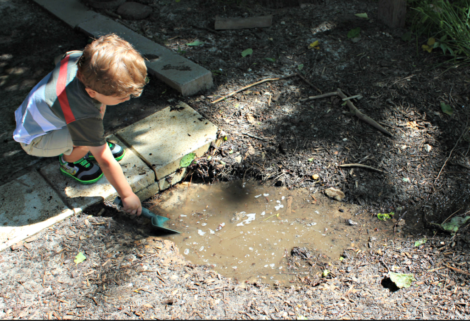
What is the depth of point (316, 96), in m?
3.04
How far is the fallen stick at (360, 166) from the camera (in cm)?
250.4
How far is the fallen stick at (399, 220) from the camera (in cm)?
221.0
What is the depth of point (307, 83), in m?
3.22
